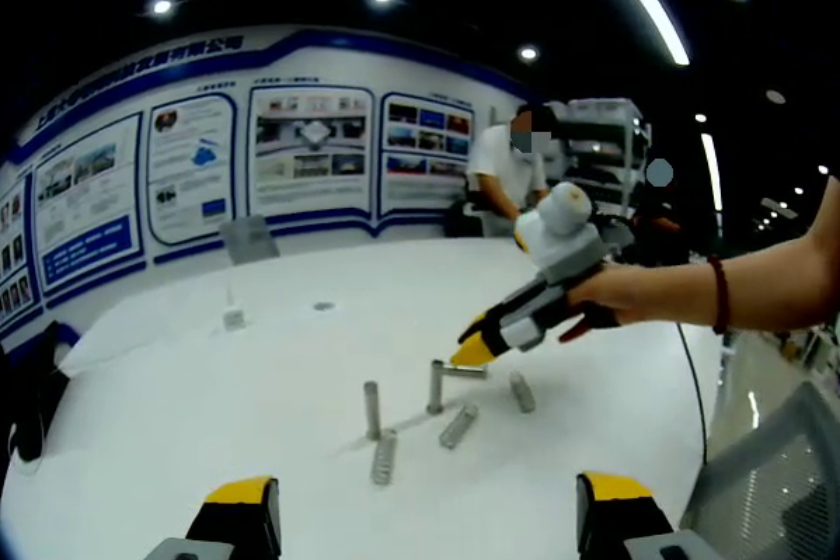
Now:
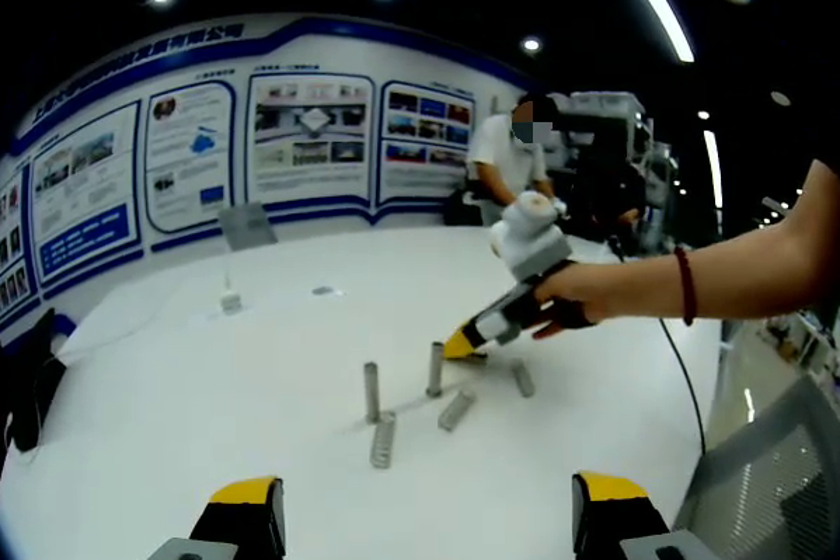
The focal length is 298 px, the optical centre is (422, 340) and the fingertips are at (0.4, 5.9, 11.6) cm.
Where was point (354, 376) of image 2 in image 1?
[354, 395]
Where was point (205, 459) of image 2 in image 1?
[205, 472]
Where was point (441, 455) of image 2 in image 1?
[442, 472]
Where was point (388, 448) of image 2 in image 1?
[389, 465]
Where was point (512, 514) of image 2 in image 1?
[514, 529]
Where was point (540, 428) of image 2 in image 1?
[543, 444]
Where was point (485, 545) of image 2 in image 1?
out of view
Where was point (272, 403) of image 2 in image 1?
[273, 420]
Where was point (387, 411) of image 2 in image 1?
[388, 429]
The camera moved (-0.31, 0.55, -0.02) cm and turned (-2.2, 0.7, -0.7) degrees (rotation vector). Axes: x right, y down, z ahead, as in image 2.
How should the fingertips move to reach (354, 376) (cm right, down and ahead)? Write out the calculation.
Match in image 1: (354, 395)
Lens distortion: small
Without the rotation = (354, 395) rotated by (2.2, -0.7, 0.7) degrees = (350, 383)
Parallax in y = 383 - 376 = 7 px, too small to triangulate
Depth by eye ≈ 31.6 cm
Right of the camera ≈ -7.5 cm
Down from the camera ≈ 4.0 cm
Offset = (right, down, depth) - fingertips = (-7.5, 4.0, 31.6) - (0.4, 5.9, 11.6) = (-7.9, -1.9, 20.0) cm
Would the fingertips close on that exact spot? no
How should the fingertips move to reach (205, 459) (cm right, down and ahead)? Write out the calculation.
Match in image 1: (205, 472)
Lens distortion: too large to triangulate
Depth by eye ≈ 19.3 cm
Right of the camera ≈ -19.0 cm
Down from the camera ≈ 10.4 cm
Offset = (right, down, depth) - fingertips = (-19.0, 10.4, 19.3) - (0.4, 5.9, 11.6) = (-19.4, 4.5, 7.7) cm
Would the fingertips close on that exact spot? no
